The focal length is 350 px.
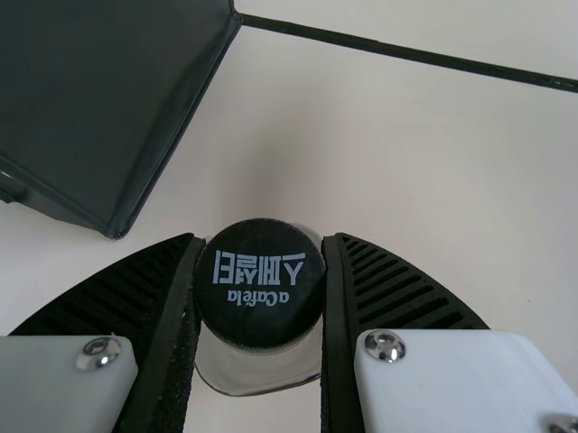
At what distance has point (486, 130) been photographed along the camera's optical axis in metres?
0.335

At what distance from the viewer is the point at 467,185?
315mm

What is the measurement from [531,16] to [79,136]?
46.8cm

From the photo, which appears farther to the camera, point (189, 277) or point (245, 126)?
point (245, 126)

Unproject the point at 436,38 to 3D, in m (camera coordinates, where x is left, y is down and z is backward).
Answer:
(-0.162, -0.190, -0.383)

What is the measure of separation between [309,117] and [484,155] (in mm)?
169

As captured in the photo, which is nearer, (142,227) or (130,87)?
(130,87)

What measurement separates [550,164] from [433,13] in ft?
0.701

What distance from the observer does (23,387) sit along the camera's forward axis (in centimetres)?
6.0

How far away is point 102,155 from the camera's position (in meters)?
0.272

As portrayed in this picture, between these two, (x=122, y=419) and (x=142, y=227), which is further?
(x=142, y=227)

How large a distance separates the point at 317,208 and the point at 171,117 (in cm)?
16.5

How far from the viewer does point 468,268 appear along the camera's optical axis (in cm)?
28.7

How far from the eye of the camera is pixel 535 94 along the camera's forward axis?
0.347 m

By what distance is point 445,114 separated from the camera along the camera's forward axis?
13.57 inches

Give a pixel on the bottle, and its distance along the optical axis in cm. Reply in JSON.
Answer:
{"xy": [260, 283], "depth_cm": 10.1}

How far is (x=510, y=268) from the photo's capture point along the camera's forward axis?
0.933ft

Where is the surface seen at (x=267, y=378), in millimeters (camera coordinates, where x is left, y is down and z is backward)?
(7, 58, -122)
